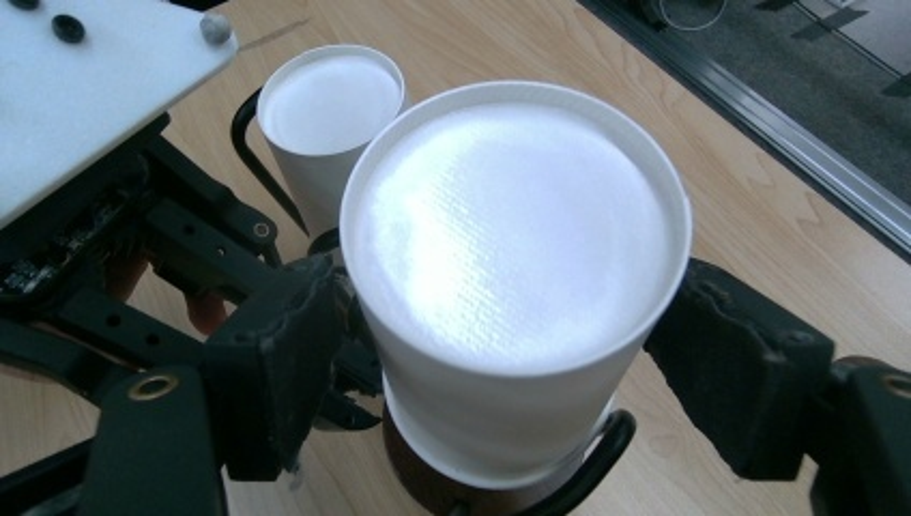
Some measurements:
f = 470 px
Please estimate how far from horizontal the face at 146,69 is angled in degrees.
38 deg
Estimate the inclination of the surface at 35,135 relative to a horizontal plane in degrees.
24 deg
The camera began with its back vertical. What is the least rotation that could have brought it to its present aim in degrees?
63 deg
